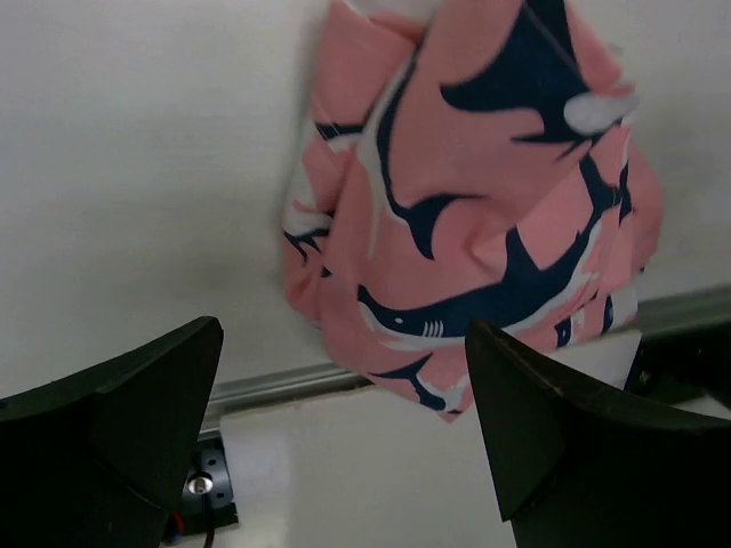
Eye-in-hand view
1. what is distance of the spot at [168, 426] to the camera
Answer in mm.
Around 110 millimetres
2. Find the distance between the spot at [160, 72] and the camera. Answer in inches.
Around 9.0 inches
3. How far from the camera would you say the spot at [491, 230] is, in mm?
Around 199 millimetres
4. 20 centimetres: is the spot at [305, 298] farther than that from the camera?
Yes
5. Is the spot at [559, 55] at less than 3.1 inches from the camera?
No
